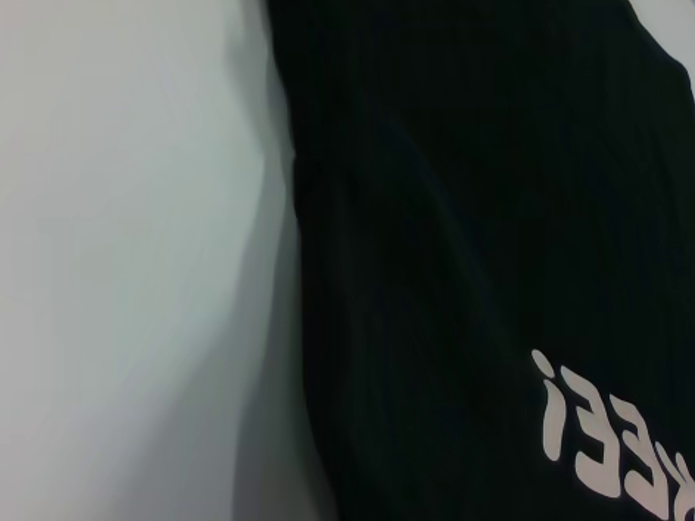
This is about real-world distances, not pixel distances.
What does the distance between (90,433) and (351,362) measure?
0.284 ft

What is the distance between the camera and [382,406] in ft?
0.857

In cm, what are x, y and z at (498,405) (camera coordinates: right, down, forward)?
(5.2, 5.0, 31.3)

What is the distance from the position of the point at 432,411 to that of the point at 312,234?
6.7cm

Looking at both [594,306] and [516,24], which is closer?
[594,306]

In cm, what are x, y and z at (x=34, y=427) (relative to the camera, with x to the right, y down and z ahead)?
(-6.4, 3.4, 18.0)

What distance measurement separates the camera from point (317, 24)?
0.320 metres

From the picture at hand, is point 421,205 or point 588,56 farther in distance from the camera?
point 588,56

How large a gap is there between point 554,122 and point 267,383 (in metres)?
0.308

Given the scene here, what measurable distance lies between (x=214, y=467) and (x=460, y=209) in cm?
19.1

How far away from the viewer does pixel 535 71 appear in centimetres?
50.7

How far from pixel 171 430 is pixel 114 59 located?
0.108m

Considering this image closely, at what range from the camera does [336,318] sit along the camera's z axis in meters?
0.259

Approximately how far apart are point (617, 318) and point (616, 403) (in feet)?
0.194

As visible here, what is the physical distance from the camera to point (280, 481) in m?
0.227

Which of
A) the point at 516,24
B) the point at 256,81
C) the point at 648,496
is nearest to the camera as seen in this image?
the point at 256,81

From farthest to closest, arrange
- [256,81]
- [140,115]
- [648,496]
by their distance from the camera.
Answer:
1. [648,496]
2. [256,81]
3. [140,115]

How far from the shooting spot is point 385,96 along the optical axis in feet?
1.171

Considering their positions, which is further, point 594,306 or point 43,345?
point 594,306

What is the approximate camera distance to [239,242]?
25.7 centimetres

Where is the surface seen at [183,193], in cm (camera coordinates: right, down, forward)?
(-4.6, -1.9, 24.8)

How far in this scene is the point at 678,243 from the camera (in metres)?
0.576

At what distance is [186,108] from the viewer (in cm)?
26.6
